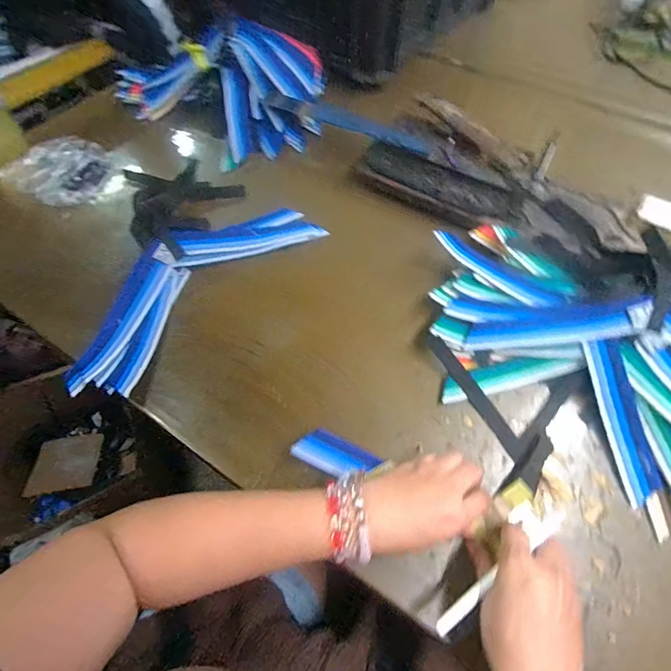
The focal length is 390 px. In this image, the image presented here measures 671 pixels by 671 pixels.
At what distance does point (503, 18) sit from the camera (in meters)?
0.97

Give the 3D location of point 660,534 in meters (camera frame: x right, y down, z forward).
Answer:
(0.309, 0.189, 0.367)

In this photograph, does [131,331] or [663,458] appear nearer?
[663,458]

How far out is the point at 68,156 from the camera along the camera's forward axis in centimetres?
62.1

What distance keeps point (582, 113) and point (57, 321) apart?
112.3cm

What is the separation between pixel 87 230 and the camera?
0.68 meters

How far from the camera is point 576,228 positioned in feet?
1.71

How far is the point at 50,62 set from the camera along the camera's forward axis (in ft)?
2.53

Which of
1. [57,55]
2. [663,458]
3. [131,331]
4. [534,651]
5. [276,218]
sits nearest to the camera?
[534,651]

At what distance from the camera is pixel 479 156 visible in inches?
21.82

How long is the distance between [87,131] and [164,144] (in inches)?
9.63

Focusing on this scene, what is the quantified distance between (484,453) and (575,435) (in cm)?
10.4

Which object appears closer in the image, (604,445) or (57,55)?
(604,445)

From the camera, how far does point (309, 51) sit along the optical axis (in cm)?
66.2

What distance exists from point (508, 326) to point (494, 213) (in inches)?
7.06

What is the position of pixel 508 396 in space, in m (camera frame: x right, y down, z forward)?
(0.197, 0.069, 0.438)

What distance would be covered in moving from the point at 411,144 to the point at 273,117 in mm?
259

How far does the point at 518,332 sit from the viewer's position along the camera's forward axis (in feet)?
1.48

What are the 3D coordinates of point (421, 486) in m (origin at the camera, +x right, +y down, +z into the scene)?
(0.073, 0.128, 0.328)

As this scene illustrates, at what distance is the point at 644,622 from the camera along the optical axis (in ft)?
1.10

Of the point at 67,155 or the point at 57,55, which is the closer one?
the point at 67,155

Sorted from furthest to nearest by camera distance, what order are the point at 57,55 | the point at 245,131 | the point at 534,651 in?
the point at 57,55, the point at 245,131, the point at 534,651

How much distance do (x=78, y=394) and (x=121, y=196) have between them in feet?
1.37
